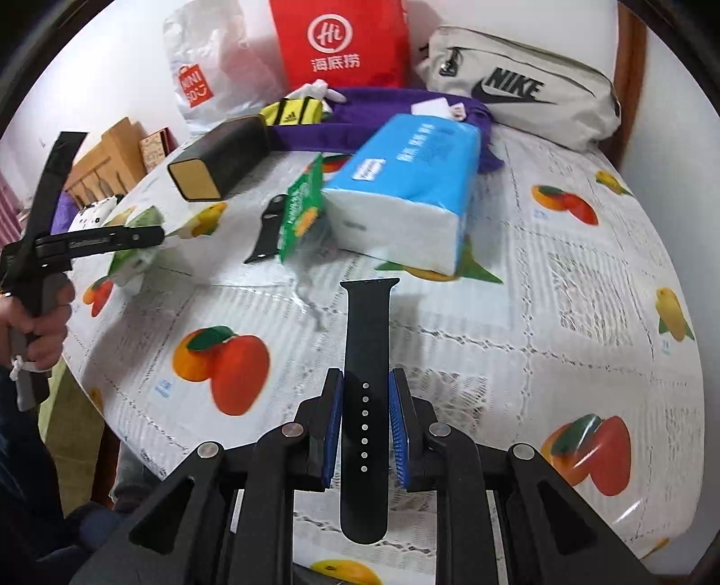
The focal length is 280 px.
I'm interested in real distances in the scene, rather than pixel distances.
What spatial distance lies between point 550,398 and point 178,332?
257mm

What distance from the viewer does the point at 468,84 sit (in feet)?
1.038

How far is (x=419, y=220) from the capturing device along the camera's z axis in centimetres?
15.4

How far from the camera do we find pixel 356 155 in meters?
0.184

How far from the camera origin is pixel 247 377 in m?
0.154

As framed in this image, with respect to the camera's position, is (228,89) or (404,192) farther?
(228,89)

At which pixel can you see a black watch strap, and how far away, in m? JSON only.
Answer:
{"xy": [367, 324], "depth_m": 0.135}

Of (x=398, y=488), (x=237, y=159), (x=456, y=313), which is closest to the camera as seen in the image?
(x=398, y=488)

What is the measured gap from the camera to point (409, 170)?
15.8cm

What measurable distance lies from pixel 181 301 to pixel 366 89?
45.0 cm

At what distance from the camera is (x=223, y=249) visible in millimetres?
221

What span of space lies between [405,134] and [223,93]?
0.449 meters

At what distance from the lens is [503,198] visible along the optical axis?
8.89 inches

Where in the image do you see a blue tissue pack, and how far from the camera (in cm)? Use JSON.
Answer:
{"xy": [405, 180], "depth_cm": 15.3}

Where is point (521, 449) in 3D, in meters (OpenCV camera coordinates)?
(0.046, 0.042, 0.064)

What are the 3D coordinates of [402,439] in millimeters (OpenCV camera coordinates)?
(11, 40, 77)

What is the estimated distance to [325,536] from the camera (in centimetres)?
10.2

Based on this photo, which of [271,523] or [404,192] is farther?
[404,192]

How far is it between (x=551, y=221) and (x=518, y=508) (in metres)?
0.245
